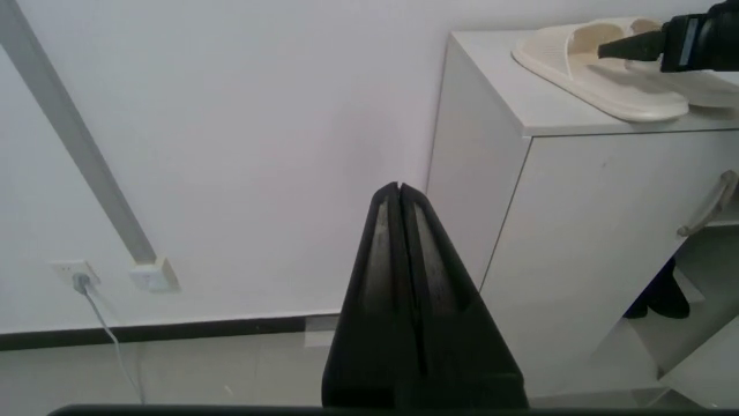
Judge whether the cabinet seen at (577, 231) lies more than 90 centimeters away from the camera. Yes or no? No
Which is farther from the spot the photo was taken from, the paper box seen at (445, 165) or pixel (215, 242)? Paper box not visible
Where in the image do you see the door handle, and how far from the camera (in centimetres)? (707, 208), 36.8 centimeters
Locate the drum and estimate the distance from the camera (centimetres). Can't see any drum
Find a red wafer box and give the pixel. Not in view
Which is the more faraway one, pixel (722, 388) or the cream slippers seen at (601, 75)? pixel (722, 388)
